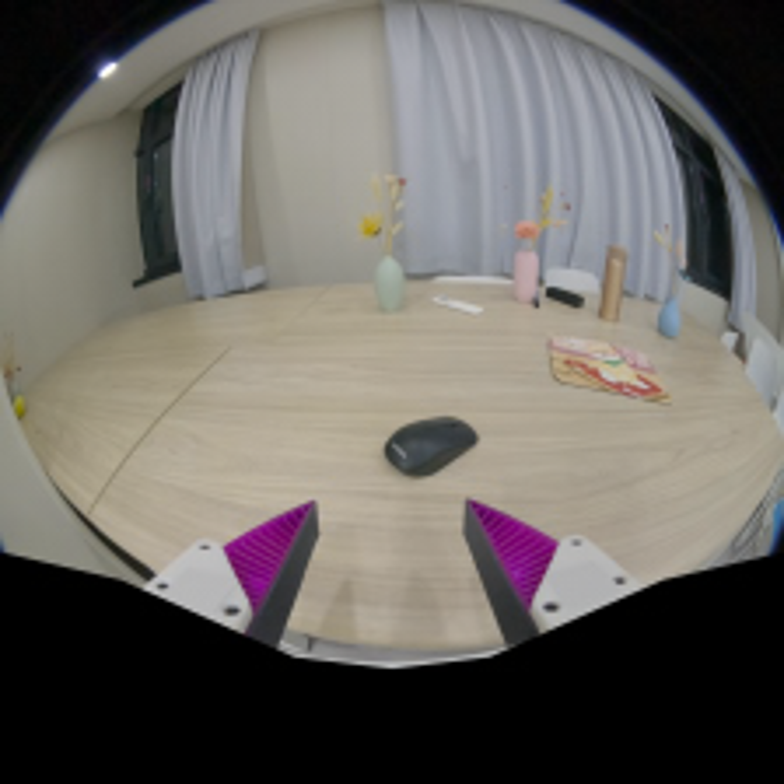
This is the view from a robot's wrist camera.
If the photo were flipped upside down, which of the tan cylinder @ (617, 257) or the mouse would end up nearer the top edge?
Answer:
the mouse
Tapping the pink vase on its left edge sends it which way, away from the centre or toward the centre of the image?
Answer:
away from the centre
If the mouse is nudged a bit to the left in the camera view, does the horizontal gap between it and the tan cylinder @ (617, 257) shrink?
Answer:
no
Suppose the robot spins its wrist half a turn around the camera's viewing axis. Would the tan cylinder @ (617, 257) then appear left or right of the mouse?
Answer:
left
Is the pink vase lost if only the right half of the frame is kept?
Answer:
no
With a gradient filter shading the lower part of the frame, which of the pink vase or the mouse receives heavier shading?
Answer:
the mouse
